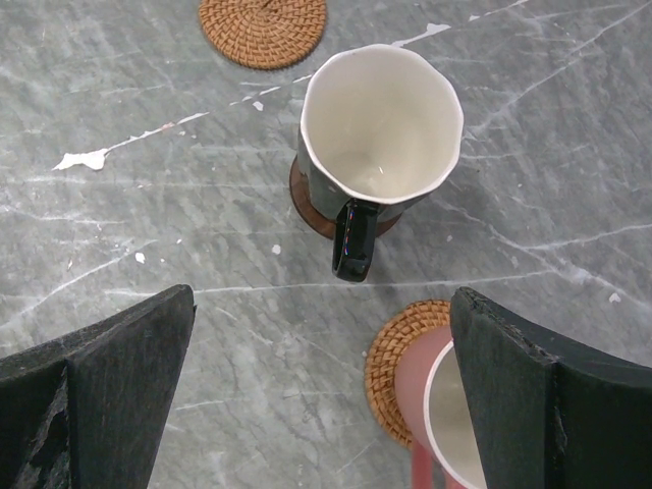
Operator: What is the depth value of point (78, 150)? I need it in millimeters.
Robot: 321 millimeters, roughly.
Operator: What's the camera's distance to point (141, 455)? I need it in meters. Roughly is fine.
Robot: Close to 0.11 meters.
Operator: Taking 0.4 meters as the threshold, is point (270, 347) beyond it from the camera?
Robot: No
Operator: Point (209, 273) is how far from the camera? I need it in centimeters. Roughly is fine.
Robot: 31 centimeters, roughly.
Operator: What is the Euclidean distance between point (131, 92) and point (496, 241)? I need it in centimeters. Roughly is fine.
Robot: About 30 centimeters.
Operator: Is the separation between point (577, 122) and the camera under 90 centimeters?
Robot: Yes
